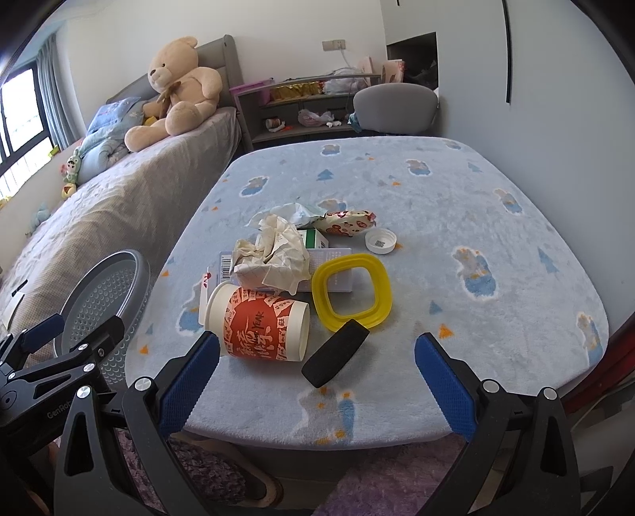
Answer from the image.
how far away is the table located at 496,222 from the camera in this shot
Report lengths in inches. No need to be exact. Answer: around 12 inches
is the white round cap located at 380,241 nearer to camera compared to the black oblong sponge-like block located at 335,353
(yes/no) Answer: no
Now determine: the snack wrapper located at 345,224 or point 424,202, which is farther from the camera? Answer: point 424,202
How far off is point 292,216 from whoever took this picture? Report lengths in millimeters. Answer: around 306 millimeters
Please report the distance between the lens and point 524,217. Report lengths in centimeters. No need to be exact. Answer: around 31 centimeters
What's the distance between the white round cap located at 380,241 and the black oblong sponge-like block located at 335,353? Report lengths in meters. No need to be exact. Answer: around 0.18 meters
